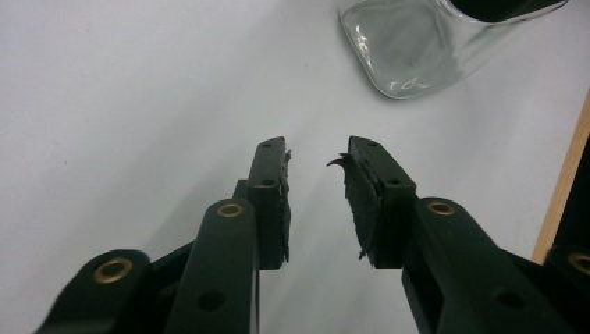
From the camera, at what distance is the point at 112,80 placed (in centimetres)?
14.6

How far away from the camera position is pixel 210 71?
158mm

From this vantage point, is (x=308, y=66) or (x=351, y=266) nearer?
(x=351, y=266)

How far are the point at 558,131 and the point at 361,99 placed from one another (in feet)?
0.450

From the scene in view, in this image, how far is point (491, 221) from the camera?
0.165 metres

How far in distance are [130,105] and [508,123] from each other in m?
0.219

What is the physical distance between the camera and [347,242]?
146 mm

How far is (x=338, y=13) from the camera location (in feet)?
0.611

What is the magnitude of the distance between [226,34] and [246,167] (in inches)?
3.05

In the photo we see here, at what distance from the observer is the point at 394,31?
18.9 centimetres

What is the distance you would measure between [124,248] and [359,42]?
167 mm

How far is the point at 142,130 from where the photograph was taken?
0.468ft

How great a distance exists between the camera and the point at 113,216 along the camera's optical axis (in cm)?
12.9

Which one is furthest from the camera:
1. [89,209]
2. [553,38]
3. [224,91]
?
[553,38]

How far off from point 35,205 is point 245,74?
111 millimetres

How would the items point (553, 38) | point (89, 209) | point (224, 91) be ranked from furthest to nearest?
point (553, 38)
point (224, 91)
point (89, 209)

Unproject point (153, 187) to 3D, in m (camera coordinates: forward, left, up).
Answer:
(0.136, 0.063, -0.009)

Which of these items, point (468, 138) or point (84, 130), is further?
point (468, 138)

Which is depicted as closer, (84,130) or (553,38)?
(84,130)

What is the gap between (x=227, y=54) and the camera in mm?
163

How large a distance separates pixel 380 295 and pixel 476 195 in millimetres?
81

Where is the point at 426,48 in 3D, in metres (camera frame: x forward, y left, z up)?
(0.190, -0.085, 0.075)

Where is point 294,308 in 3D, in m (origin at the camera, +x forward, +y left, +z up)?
(0.133, 0.000, -0.063)
